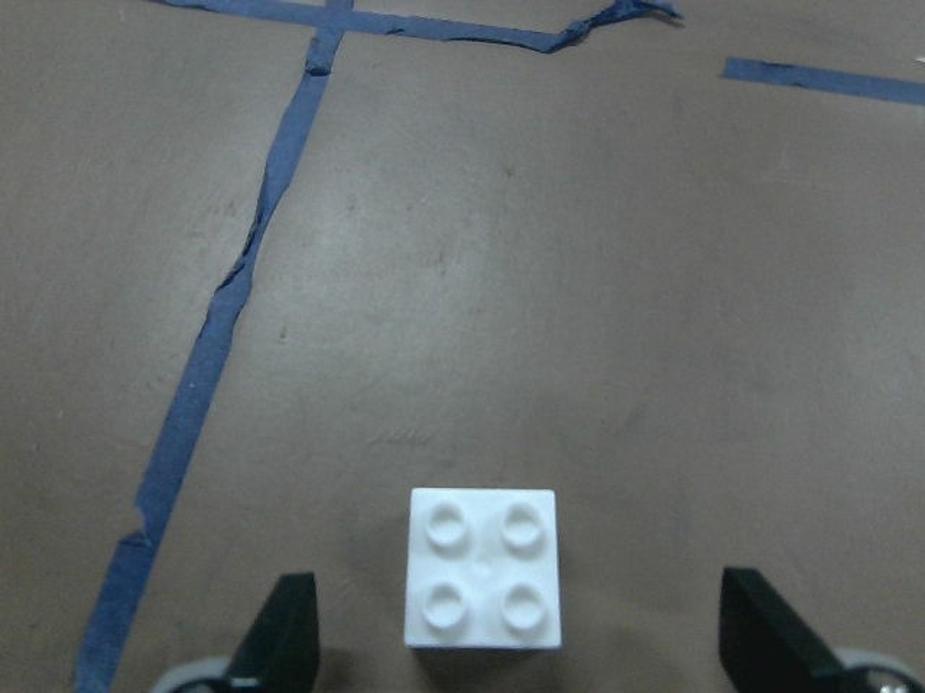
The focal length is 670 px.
Q: Looking at this photo, what's the depth of the block? Roughly is fine.
A: Looking through the camera, the block is about 0.14 meters away.
Q: Determine the physical width of the block. Roughly is fine.
A: The span of the block from edge to edge is 0.03 meters.
